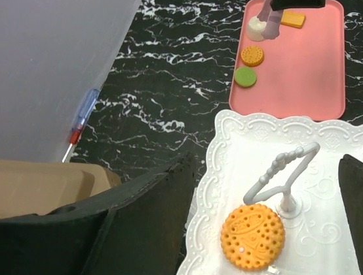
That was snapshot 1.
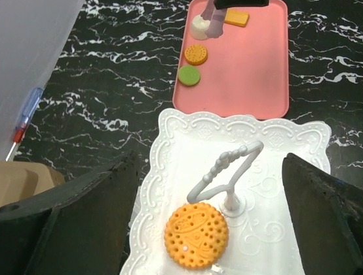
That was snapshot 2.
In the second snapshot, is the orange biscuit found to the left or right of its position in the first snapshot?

Left.

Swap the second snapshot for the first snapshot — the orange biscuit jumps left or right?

Right.

